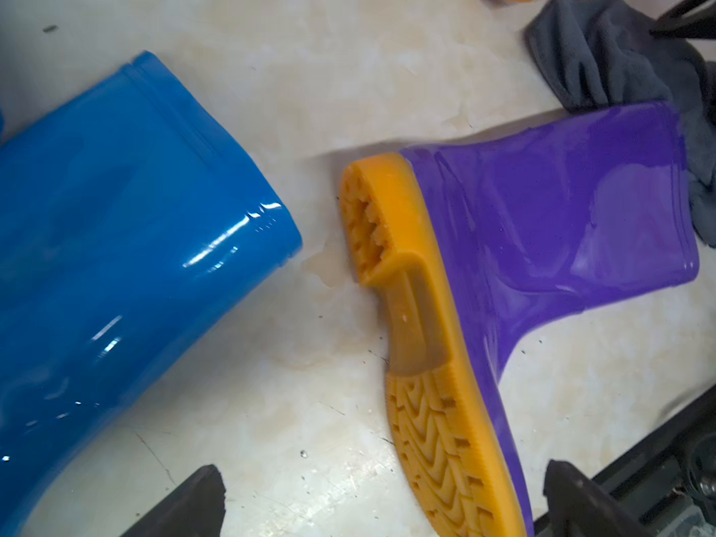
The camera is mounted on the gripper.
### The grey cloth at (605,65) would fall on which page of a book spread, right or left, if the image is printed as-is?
right

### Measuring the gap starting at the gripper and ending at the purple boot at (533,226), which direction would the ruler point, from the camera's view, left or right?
right

